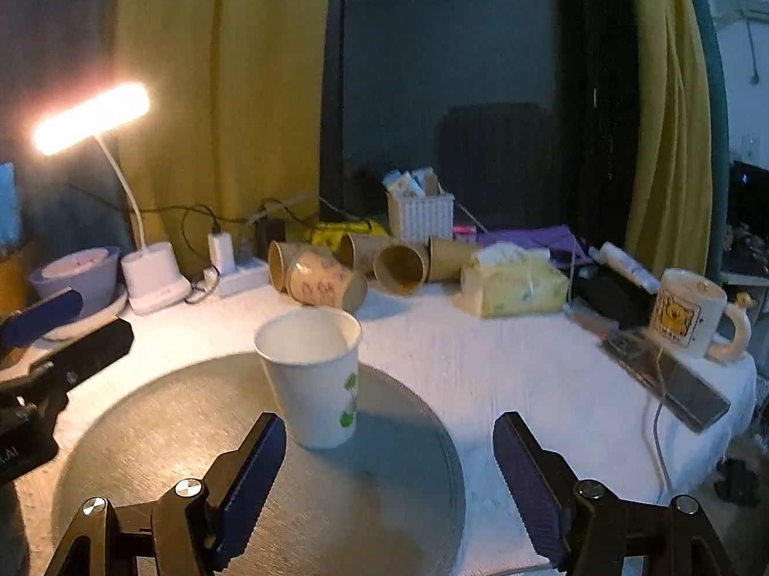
To grab the power strip from the side while staying clear of the cartoon mug, approach from its right or left side, camera's view?
Answer:
left
After rotating the picture half a turn, is the white paper cup on the right or left of the cartoon mug?
Answer:
right
Which vertical rule-of-thirds line is the white textured cloth located at (511, 371) nearer to: right or left?
Answer:
right
If you index the photo as a matrix with rows counted from the top, does the white paper cup sit in an earlier row than the yellow tissue pack?
Answer:
no
To push the yellow tissue pack closer to the white paper cup, which way in the camera image should the gripper shove it, left or right?
Answer:
left
Suppose the right side of the image were blacked out. Would the part of the white textured cloth located at (511, 371) be hidden?
Answer:
yes
